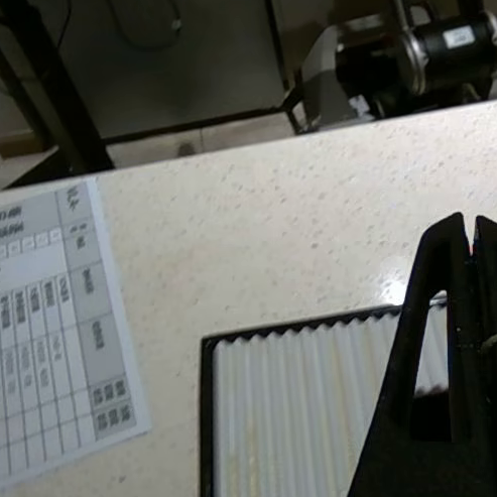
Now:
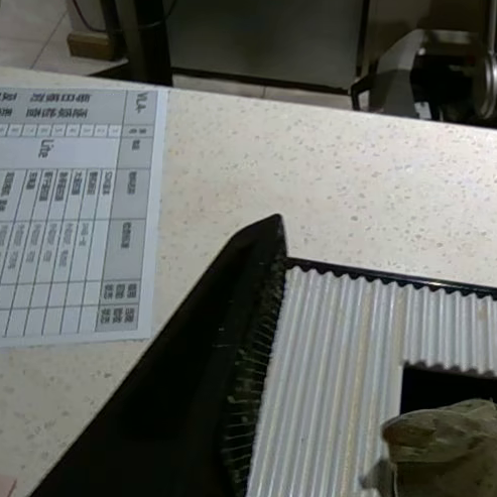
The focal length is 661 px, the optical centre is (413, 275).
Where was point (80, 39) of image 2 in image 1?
[6, 140]
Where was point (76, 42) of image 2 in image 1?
[3, 145]
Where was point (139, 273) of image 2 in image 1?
[122, 368]
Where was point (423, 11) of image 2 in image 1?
[330, 6]
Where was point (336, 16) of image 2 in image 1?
[246, 39]
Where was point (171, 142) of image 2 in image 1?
[114, 228]
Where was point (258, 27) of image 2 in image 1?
[174, 74]
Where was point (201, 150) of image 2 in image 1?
[145, 227]
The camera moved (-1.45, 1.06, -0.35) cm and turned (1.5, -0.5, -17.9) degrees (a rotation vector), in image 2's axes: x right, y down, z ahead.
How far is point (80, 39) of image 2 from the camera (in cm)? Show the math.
Match in image 1: (6, 140)
Lens distortion: small
With the camera's turn undone = (6, 140) rotated by (-1.5, 0.5, 17.9) degrees = (74, 42)
Shift in x = 74 - 80 = -6 px, too small to triangulate
Depth ≈ 175.0 cm
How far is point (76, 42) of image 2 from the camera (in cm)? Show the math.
Match in image 1: (3, 145)
Lens distortion: small
With the camera's turn undone = (3, 145) rotated by (-1.5, 0.5, 17.9) degrees = (70, 46)
Shift in x = 70 - 76 = -6 px, too small to triangulate
Depth ≈ 174.7 cm
